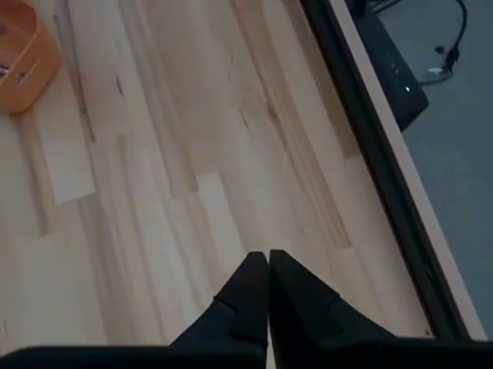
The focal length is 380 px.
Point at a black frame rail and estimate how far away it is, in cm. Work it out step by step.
Position in the image: (404, 216)
Opposite edges: (371, 173), (396, 162)
Size in the image = √((396 − 371)² + (173 − 162)²) = 27 px
Actual size ≈ 2.3 cm
Depth = focal length × actual size / size in the image = 380 × 2.3 / 27 = 32.4 cm
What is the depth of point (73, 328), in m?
0.341
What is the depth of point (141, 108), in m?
0.374
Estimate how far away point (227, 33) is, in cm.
38.1
